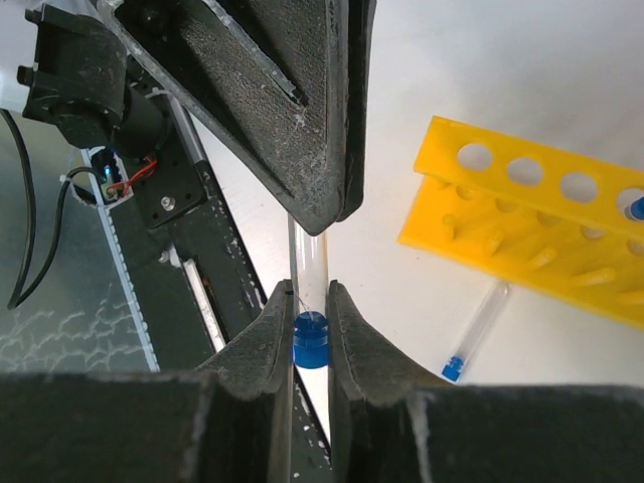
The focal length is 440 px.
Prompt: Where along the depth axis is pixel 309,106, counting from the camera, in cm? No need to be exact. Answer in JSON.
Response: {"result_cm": 12}

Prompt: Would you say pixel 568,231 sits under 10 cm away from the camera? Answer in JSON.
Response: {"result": false}

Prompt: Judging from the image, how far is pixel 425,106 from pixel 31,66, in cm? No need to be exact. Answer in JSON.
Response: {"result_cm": 31}

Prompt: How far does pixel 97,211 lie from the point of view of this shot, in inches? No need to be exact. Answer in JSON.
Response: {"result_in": 18}

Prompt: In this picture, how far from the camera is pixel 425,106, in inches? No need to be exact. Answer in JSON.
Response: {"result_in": 15}

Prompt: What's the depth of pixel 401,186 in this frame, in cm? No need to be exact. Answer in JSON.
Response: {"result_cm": 38}

